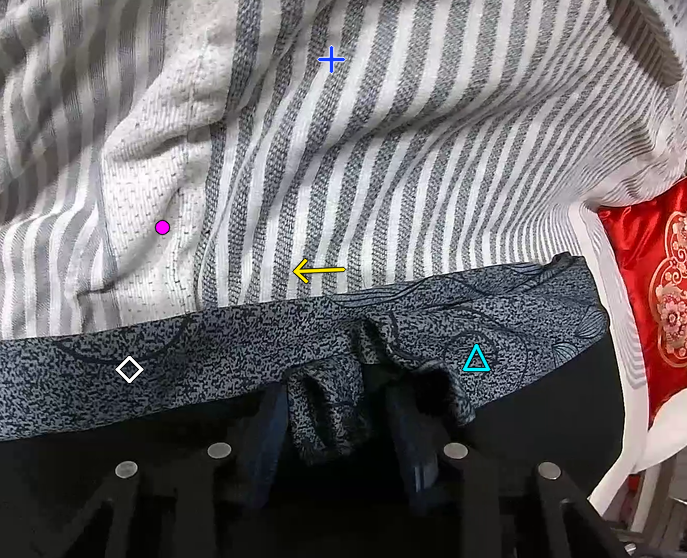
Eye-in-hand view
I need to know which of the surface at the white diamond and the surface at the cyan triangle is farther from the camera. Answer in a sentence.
That would be the surface at the cyan triangle.

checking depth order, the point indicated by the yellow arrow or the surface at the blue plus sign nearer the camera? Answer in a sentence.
The surface at the blue plus sign is nearer.

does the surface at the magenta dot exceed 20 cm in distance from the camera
No

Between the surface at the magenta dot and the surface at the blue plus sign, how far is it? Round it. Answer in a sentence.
I get 9 cm.

